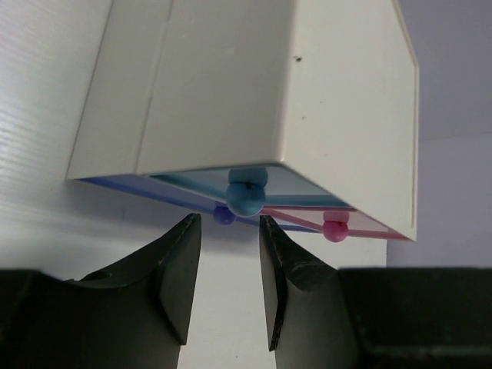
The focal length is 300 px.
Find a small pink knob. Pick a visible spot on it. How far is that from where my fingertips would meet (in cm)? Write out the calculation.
Where the fingertips would meet: at (229, 221), depth ≈ 14.9 cm
Small pink knob: at (335, 231), depth ≈ 22.4 cm
Forward = object depth - fingertip depth = 22.4 - 14.9 = 7.5 cm
Right of the fingertips ≈ 7.6 cm
Down from the fingertips ≈ 1.6 cm
Distance = √(forward² + right² + down²) = √(7.5² + 7.6² + 1.6²) = 10.8 cm
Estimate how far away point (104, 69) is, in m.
0.197
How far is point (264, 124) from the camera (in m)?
0.097
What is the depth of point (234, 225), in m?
0.323
